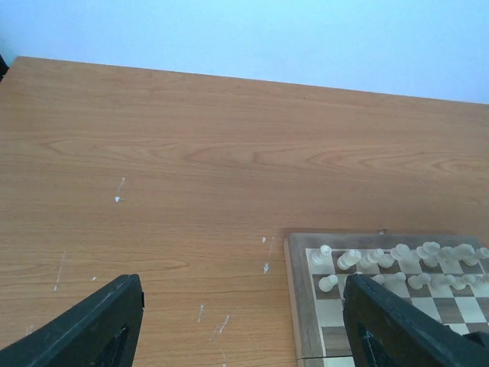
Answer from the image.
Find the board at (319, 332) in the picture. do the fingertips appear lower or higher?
higher
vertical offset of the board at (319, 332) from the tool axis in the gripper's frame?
down by 213 mm
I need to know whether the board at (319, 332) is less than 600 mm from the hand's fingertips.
yep
